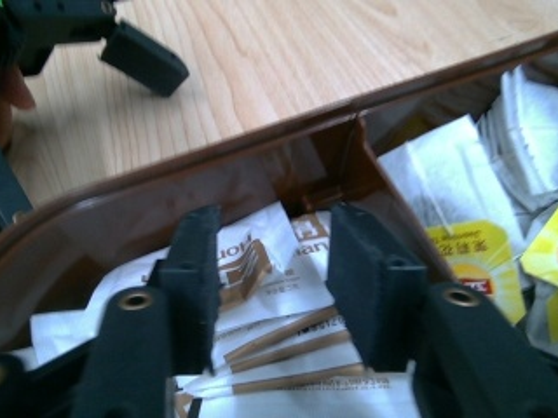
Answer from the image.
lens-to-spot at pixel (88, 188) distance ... 0.10 m
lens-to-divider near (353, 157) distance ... 0.13 m
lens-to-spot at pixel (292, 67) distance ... 0.22 m
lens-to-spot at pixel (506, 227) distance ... 0.12 m
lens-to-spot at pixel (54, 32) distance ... 0.15 m
